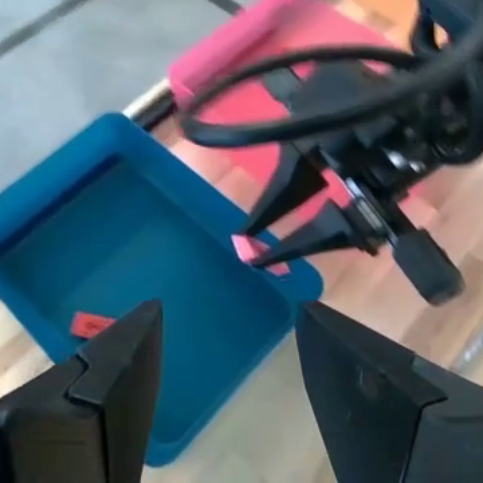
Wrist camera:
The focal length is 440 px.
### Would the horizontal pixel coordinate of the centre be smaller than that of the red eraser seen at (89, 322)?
no

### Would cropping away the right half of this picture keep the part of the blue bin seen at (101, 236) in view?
yes

